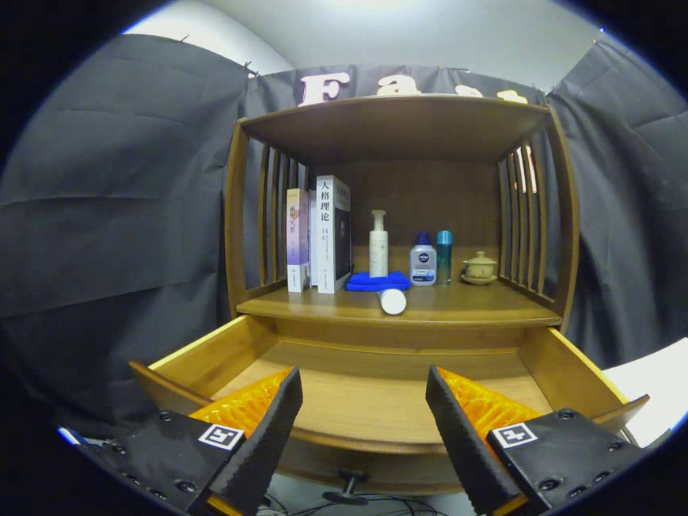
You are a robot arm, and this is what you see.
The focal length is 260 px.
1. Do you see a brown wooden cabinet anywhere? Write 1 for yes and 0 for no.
1
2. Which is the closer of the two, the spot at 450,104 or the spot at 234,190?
spot at 450,104
